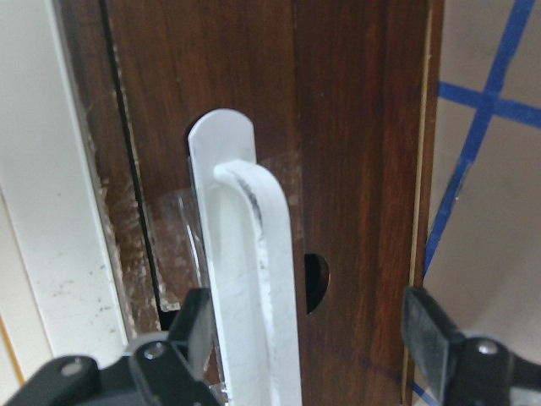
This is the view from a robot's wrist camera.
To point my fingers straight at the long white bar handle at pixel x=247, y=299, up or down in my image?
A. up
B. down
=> B.
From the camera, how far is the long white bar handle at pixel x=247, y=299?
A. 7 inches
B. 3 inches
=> A.
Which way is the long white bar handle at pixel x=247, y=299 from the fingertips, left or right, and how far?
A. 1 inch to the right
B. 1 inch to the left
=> B.
